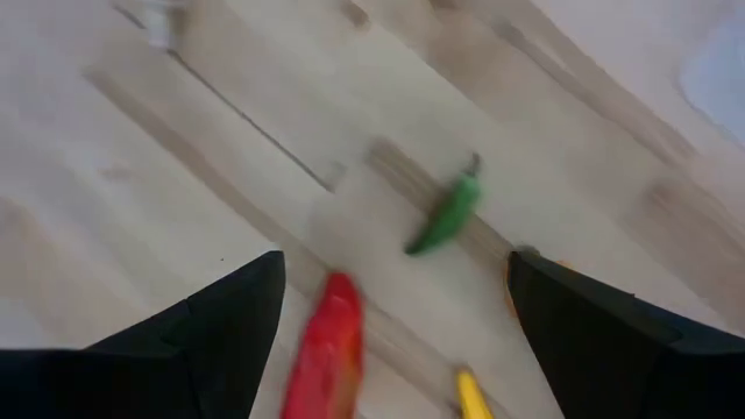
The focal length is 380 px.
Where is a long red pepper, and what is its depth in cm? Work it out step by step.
Pixel: (326, 356)
Edge pixels: (300, 343), (362, 357)
Size in the image = sqrt((362 - 300)**2 + (357 - 343)**2) = 64 px
Actual size ~ 3.4 cm
Depth = focal length * actual size / size in the image = 380 * 3.4 / 64 = 20.2 cm
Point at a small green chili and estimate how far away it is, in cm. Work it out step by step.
Pixel: (448, 212)
Edge pixels: (442, 204), (466, 222)
Size in the image = sqrt((466 - 442)**2 + (222 - 204)**2) = 30 px
Actual size ~ 1.6 cm
Depth = focal length * actual size / size in the image = 380 * 1.6 / 30 = 20.3 cm
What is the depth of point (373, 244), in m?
0.211
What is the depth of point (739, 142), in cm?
19.1
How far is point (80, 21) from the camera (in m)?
0.217
